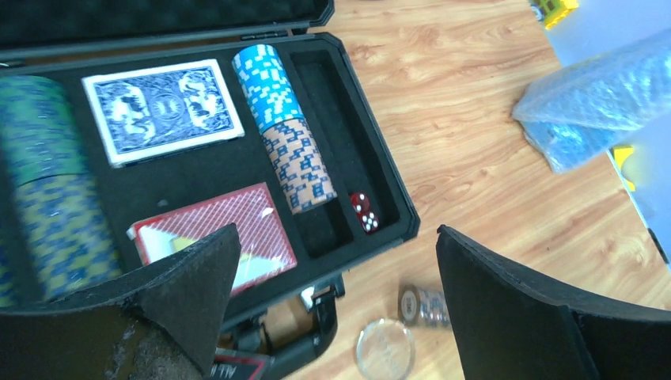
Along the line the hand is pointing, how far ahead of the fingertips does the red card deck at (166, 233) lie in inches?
1.5 in more.

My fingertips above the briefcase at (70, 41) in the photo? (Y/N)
N.

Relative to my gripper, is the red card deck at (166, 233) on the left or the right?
That's left.

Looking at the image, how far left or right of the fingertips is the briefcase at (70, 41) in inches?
7.4 in to the left, more or less.

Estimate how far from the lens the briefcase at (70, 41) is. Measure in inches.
About 9.3 in from the camera.

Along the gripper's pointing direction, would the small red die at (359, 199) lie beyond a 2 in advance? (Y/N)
Y.

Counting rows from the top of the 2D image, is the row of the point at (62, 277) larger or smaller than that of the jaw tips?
The row number is larger for the point at (62, 277).

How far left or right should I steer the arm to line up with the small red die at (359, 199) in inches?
It comes to 0.6 in to the right.

